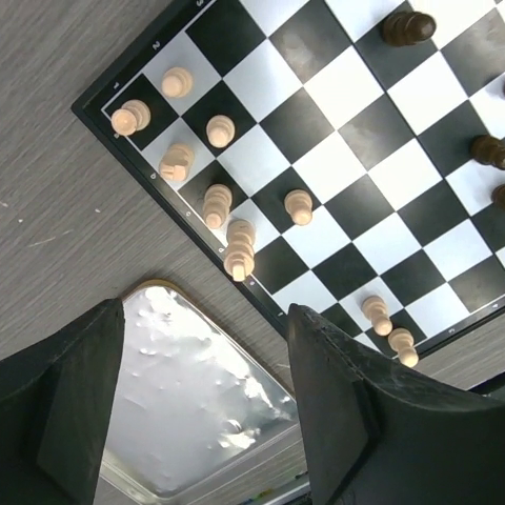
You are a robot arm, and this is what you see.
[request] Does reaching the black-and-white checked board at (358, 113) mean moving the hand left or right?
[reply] Right.
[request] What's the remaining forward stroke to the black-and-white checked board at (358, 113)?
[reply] Roughly 14.1 cm.
